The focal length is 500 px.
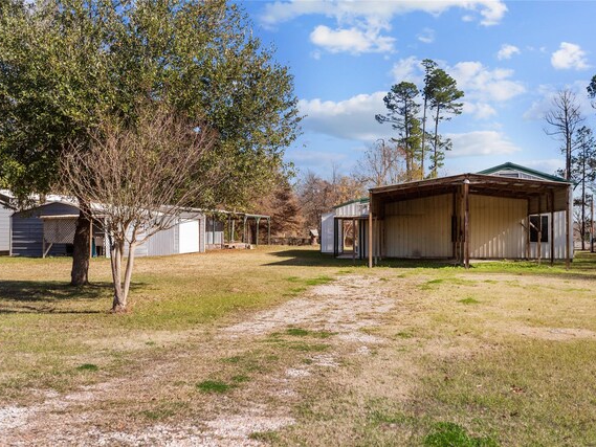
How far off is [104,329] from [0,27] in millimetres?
6064

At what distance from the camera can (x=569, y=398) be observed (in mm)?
4335

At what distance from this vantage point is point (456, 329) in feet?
25.1

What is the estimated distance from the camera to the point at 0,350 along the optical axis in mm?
6314

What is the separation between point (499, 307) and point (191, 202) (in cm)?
670

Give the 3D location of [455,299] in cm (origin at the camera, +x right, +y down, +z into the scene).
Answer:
(348, 169, 1100)

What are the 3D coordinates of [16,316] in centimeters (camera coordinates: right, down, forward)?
(-506, 167, 902)

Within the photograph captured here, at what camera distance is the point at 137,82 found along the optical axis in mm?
9621

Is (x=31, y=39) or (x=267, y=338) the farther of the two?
(x=31, y=39)

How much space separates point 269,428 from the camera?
145 inches

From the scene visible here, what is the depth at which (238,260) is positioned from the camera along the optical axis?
2515cm

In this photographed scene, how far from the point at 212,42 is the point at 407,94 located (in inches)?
1322

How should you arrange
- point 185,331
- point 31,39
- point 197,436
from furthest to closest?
point 31,39
point 185,331
point 197,436

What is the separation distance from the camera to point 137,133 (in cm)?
948

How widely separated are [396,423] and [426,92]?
40.9 metres

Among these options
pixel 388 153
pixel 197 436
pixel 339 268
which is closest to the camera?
pixel 197 436

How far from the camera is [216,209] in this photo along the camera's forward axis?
39.5 ft

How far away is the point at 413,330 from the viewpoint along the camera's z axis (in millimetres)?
7672

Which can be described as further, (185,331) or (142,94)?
(142,94)

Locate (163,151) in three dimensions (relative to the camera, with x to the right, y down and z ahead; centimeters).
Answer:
(-249, -134, 930)

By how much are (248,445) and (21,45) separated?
912 centimetres

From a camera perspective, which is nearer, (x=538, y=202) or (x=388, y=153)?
(x=538, y=202)

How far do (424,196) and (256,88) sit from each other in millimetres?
16487
